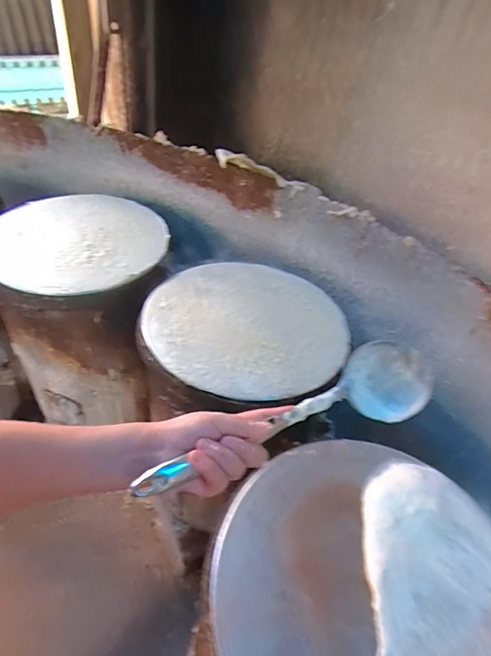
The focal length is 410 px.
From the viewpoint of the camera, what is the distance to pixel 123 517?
131.7 centimetres

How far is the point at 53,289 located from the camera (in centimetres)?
77.2

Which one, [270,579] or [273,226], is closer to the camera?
[270,579]

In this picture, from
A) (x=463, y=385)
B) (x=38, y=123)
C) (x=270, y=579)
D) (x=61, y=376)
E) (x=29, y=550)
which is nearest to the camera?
(x=270, y=579)

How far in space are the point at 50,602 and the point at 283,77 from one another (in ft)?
5.467

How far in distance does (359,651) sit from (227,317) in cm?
50.2

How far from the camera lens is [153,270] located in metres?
0.841

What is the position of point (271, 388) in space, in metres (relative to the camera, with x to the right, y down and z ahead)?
(0.042, 0.095, 0.642)

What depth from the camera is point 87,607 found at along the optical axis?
1.142 metres

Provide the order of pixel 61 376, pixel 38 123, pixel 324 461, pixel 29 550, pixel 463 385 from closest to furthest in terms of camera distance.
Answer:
pixel 324 461 < pixel 463 385 < pixel 61 376 < pixel 38 123 < pixel 29 550

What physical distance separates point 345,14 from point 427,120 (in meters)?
0.395

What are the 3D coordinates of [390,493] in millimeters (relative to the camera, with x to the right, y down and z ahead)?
(189, 214, 531)

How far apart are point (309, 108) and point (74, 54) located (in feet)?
4.966

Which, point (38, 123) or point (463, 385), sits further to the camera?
point (38, 123)

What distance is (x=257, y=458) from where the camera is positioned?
15.43 inches

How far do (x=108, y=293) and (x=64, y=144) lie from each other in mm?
627

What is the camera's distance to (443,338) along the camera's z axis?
812 millimetres

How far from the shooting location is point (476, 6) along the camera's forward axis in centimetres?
70.1

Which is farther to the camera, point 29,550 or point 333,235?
point 29,550

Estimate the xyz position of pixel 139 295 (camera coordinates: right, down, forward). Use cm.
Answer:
(-21.1, -6.5, 81.1)

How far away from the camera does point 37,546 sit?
1.243m

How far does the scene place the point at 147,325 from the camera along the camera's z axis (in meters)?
0.725

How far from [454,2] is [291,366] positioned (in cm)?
70.9
